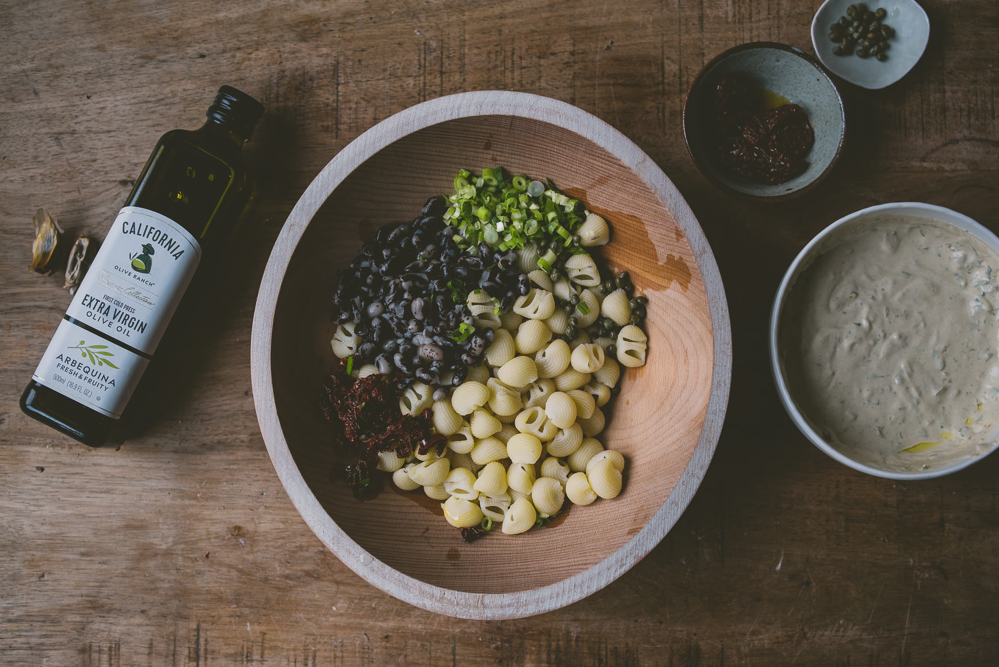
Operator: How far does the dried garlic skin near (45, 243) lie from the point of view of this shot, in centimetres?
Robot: 50.9
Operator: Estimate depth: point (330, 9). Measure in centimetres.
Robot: 51.6
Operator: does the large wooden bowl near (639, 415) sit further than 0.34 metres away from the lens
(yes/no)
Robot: Yes
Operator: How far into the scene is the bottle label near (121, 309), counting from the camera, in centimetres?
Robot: 45.4
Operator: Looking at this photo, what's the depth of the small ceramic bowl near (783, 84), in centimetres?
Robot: 48.6
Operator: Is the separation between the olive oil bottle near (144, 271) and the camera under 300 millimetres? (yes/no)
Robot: No
